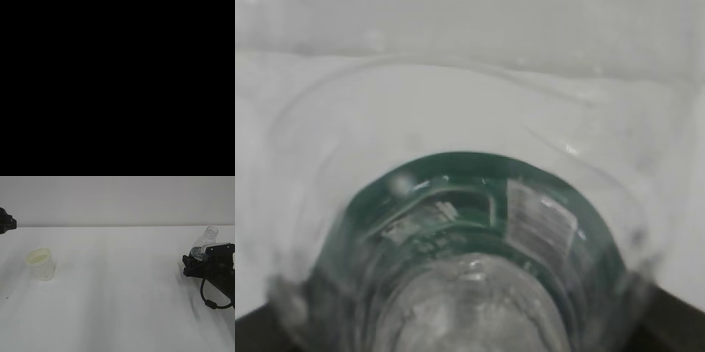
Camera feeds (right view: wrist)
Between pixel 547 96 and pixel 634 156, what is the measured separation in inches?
3.87

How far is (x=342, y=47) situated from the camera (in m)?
0.395

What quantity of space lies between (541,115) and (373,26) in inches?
8.21

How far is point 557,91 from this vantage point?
1.050 ft

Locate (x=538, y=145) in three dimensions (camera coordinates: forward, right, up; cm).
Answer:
(25.3, 4.7, 1.3)

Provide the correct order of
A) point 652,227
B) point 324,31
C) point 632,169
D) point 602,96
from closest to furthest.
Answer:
point 652,227 → point 632,169 → point 602,96 → point 324,31

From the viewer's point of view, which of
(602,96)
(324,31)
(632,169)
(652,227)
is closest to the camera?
(652,227)

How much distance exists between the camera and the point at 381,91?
0.318 metres

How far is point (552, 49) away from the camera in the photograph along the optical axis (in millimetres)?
360

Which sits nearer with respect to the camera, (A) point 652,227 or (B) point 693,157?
(A) point 652,227

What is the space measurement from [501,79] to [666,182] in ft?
0.581

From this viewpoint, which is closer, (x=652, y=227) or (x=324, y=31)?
(x=652, y=227)

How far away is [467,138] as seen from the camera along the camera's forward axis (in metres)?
0.258

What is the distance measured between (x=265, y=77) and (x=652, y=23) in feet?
1.178

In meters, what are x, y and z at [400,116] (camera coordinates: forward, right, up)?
(0.284, -0.056, 0.037)

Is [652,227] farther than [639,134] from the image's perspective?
No

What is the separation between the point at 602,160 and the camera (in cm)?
23.8

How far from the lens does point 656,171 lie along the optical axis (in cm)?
22.8

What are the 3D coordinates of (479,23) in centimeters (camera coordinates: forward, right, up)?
(35.7, 0.7, 13.7)

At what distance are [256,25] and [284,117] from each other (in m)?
0.189

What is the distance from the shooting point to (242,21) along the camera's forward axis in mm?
397

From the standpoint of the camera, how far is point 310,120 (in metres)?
0.280

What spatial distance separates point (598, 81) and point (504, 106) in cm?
10.5
